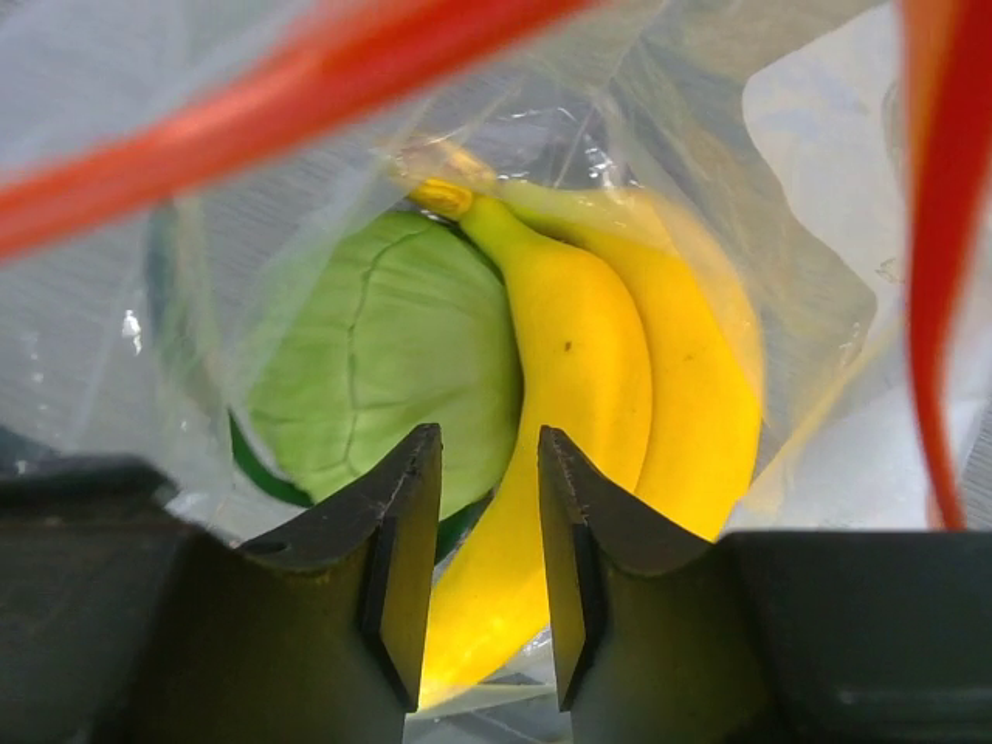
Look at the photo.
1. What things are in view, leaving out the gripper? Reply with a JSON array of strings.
["bananas", "green cabbage", "clear plastic bag", "red straps"]
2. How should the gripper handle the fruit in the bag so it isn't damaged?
Grip it gently and lift it slowly, since it bruises easily when squeezed.
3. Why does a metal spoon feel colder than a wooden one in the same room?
Metal conducts heat away from your hand faster than wood does.
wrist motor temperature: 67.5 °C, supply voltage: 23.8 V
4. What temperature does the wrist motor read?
67.5 °C
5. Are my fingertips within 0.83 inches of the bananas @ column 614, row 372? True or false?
false
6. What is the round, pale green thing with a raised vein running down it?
A head of cabbage
